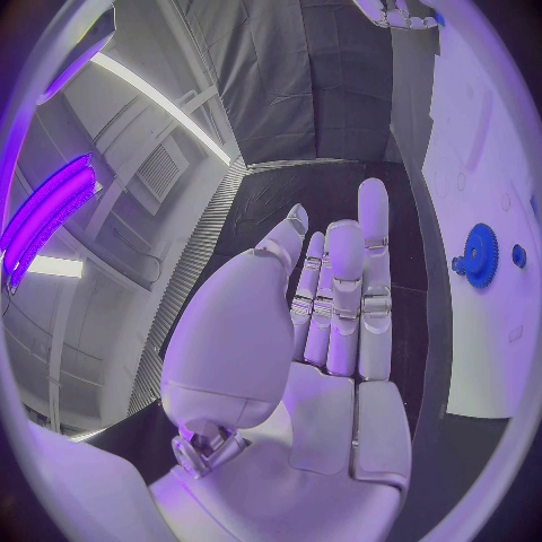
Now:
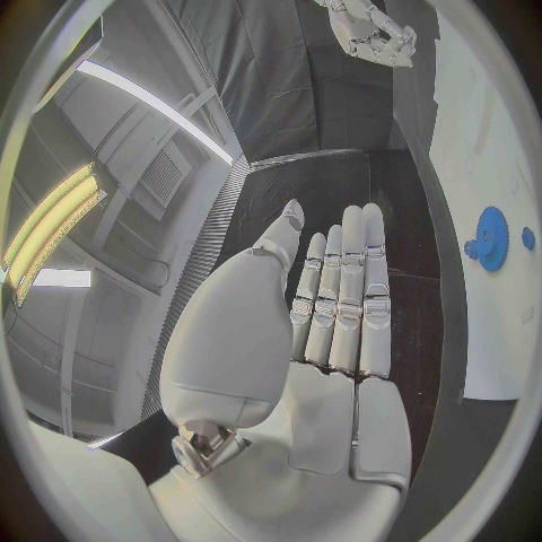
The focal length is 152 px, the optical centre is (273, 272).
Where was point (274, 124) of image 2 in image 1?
[273, 129]
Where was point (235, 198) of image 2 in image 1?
[230, 198]
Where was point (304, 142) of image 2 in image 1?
[301, 149]
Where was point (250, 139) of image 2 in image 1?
[248, 141]
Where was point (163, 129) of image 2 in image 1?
[162, 123]
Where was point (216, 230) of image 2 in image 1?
[210, 230]
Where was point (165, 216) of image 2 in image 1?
[160, 211]
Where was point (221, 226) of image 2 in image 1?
[216, 225]
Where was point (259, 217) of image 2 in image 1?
[253, 219]
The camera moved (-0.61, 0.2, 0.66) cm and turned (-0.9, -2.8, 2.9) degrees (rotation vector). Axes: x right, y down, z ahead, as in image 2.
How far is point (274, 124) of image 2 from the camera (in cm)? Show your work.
Match in image 1: (273, 129)
Lens distortion: too large to triangulate
Estimated depth ≈ 103.8 cm
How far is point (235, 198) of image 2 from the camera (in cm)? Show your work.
Match in image 1: (230, 198)
Lens distortion: too large to triangulate
Estimated depth ≈ 130.4 cm
